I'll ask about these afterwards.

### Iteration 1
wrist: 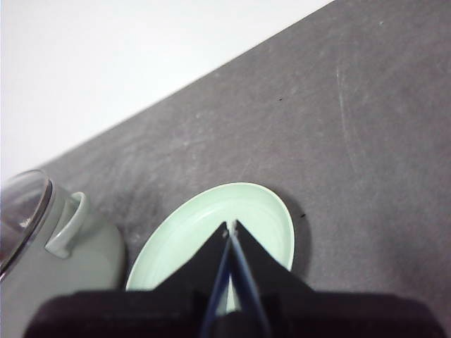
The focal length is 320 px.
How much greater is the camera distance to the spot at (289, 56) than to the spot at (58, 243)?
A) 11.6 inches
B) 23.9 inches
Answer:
A) 11.6 inches
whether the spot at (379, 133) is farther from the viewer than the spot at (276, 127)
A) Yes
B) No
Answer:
B) No
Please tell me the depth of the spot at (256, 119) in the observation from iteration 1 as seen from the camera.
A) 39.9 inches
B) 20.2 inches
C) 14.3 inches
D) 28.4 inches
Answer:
B) 20.2 inches

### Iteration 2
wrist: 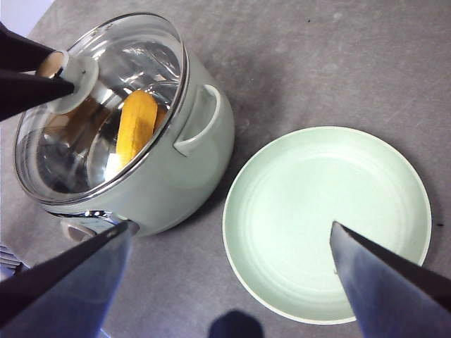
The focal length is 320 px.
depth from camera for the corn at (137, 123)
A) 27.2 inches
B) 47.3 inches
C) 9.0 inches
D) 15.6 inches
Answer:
D) 15.6 inches

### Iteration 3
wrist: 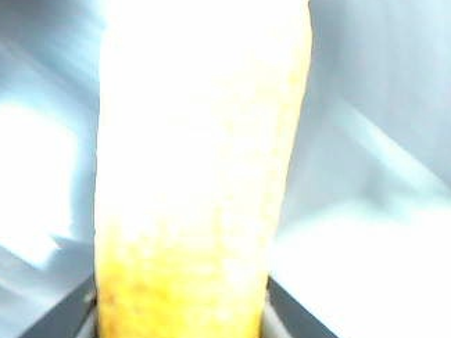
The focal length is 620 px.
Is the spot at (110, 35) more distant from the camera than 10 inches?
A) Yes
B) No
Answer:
B) No

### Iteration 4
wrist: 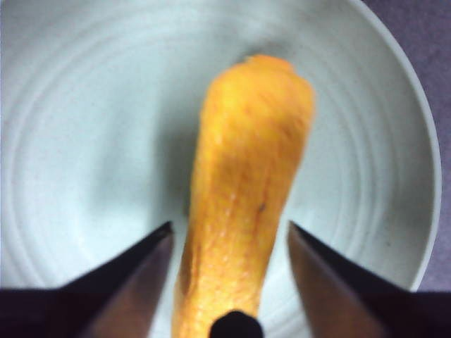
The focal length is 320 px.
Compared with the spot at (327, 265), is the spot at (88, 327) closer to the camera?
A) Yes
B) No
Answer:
A) Yes
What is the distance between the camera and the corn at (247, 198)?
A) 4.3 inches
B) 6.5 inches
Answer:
A) 4.3 inches
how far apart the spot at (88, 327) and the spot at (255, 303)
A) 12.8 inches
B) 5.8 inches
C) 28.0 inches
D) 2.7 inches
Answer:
D) 2.7 inches
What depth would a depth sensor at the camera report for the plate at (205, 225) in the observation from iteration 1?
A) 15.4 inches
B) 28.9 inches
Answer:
A) 15.4 inches
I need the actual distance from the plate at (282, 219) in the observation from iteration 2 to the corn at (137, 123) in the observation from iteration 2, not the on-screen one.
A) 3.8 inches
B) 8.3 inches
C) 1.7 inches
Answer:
B) 8.3 inches
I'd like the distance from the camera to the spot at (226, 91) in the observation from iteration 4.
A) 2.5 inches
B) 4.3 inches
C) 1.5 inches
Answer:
B) 4.3 inches
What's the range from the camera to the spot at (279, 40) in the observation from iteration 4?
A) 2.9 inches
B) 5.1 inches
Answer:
B) 5.1 inches
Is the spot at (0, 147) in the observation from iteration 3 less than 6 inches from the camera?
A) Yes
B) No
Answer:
B) No
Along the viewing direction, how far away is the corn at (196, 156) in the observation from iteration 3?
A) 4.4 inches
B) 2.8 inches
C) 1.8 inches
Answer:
A) 4.4 inches
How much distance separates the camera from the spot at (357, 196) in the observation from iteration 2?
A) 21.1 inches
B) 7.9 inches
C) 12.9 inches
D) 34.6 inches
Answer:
C) 12.9 inches
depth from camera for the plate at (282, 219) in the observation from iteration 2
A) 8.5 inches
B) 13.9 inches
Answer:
B) 13.9 inches
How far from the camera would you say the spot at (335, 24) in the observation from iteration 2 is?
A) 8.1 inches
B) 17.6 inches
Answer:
B) 17.6 inches
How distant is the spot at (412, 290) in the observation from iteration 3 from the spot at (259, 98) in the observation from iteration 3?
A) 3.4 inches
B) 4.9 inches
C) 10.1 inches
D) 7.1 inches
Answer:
C) 10.1 inches
